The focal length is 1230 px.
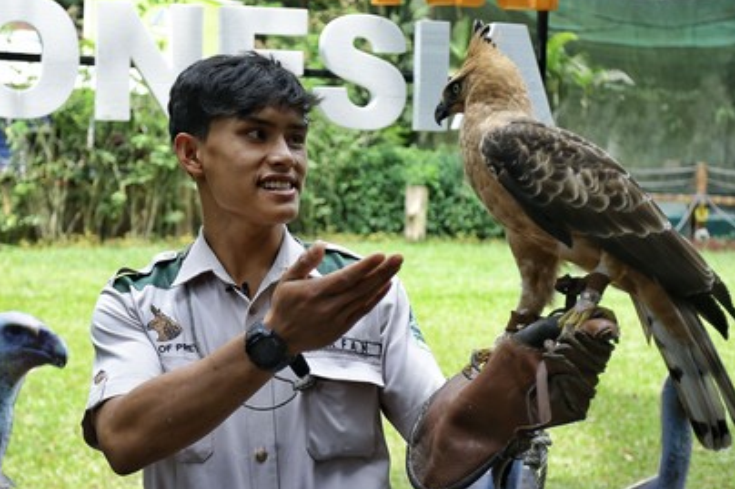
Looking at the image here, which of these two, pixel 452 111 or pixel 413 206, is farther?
pixel 413 206

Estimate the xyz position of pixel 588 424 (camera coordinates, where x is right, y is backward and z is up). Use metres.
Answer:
(0.57, -3.23, -0.47)

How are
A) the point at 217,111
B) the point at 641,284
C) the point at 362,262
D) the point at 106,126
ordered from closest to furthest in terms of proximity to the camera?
the point at 362,262 → the point at 217,111 → the point at 641,284 → the point at 106,126

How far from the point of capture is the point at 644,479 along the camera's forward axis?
314 cm

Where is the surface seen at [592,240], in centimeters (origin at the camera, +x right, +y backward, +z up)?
(39, -216, 1)

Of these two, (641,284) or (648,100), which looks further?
(648,100)

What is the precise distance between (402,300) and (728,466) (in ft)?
5.52

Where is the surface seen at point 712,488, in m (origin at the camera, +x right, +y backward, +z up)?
(0.87, -3.16, -0.61)

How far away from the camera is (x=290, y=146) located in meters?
1.70

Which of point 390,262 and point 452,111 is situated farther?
point 452,111

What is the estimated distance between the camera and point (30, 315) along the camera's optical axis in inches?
114

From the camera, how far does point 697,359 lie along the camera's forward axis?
2291 millimetres

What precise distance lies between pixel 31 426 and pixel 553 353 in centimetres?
166

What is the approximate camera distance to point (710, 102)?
11.3ft

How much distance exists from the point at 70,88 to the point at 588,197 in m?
1.30

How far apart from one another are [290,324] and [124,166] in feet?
6.20

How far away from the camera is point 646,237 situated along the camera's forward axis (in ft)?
7.25

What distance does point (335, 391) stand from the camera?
1.74m

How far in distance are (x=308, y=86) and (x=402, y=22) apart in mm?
286

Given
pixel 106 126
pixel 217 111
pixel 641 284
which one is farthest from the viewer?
pixel 106 126

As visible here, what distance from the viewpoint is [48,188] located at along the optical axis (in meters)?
3.16

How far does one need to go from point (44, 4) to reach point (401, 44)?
2.83ft

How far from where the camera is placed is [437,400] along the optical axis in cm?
171
